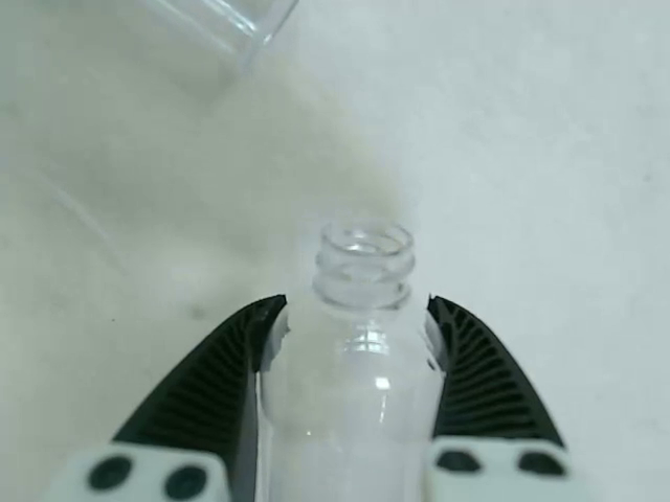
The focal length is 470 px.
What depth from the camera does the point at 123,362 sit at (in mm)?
149

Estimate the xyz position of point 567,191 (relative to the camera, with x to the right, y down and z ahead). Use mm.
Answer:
(61, -16, 129)

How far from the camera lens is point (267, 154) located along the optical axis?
12.4 centimetres

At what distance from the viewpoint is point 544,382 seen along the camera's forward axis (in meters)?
0.154

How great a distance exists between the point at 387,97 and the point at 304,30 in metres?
0.025

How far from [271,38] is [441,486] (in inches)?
3.96

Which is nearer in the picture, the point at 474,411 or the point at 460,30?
the point at 474,411

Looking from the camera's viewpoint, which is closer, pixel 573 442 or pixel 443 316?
pixel 443 316

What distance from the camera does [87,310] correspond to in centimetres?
14.1

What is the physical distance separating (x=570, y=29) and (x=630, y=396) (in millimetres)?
118

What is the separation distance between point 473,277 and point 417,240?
2.1 cm

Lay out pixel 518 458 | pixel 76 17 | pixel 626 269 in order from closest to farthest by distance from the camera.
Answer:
pixel 518 458
pixel 76 17
pixel 626 269

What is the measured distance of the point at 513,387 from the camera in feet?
0.299

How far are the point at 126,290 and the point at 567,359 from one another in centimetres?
13.7

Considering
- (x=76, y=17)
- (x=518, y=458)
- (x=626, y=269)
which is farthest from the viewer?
(x=626, y=269)

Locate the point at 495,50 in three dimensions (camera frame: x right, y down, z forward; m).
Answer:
(0.037, -0.049, 0.115)

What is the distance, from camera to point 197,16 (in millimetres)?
111

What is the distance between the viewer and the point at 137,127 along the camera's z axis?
4.74 inches

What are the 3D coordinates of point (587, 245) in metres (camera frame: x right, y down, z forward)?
(0.070, -0.002, 0.135)

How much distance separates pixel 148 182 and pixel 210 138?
2.1 centimetres

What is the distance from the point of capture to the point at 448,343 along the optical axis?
109 mm

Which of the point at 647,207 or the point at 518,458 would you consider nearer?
the point at 518,458

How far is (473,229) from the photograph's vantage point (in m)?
0.133
